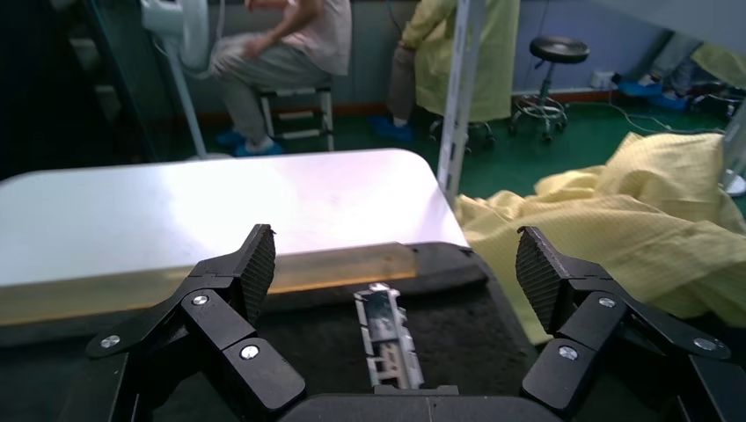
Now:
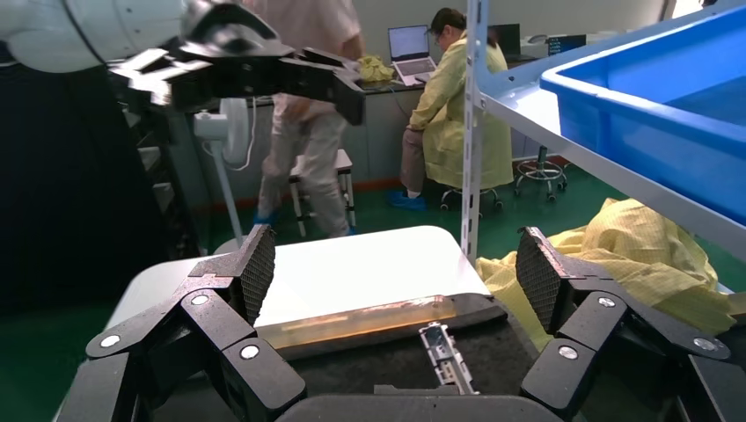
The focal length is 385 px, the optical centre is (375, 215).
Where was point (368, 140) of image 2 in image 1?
[354, 55]
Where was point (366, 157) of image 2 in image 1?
[351, 76]
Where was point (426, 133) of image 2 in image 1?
[419, 52]
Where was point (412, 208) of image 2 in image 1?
[396, 138]
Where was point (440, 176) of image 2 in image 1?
[431, 103]
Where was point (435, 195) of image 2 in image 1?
[423, 125]
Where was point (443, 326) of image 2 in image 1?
[392, 292]
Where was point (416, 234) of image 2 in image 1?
[386, 158]
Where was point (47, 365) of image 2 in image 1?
out of view
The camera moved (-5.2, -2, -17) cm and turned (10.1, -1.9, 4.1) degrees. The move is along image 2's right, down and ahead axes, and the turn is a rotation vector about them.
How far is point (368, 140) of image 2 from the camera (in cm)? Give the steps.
In image 1: (354, 55)
Lens distortion: small
Without the rotation = (354, 55) rotated by (-10.1, 1.9, -4.1) degrees = (359, 131)
Disparity in x = 359 - 368 = -9 px, too small to triangulate
Depth by eye ≈ 254.9 cm
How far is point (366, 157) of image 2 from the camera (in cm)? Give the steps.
In image 1: (351, 76)
Lens distortion: small
Without the rotation = (351, 76) rotated by (-10.1, 1.9, -4.1) degrees = (358, 150)
Disparity in x = 358 - 366 = -8 px, too small to triangulate
Depth by eye ≈ 260.8 cm
